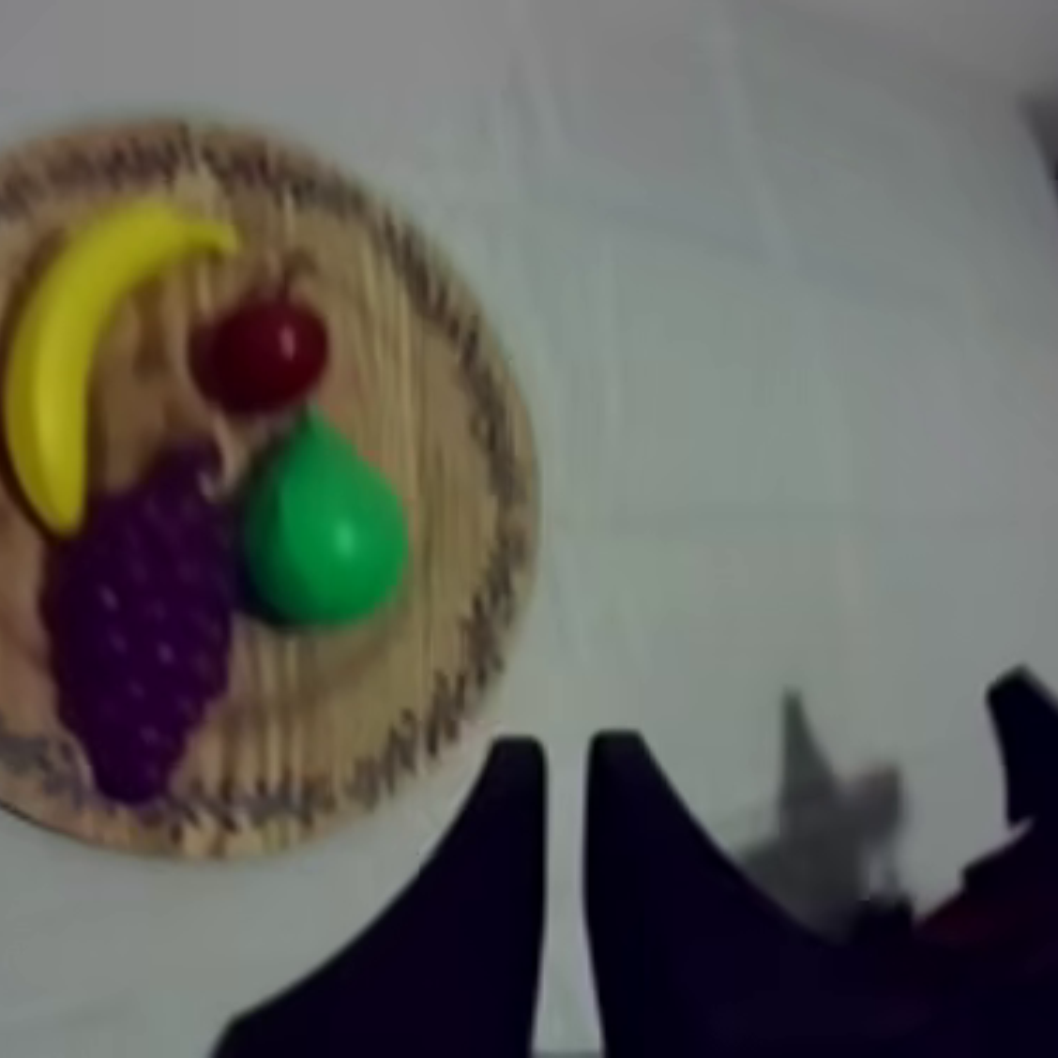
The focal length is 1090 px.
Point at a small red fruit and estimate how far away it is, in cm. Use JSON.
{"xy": [263, 353], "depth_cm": 42.4}
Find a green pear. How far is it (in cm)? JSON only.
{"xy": [322, 524], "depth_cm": 40.5}
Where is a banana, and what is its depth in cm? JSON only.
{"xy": [144, 232], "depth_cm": 40.7}
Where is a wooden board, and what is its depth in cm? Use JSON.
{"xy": [347, 707], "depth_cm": 44.9}
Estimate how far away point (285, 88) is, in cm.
50.3
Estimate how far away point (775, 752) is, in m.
0.617
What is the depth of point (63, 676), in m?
0.373
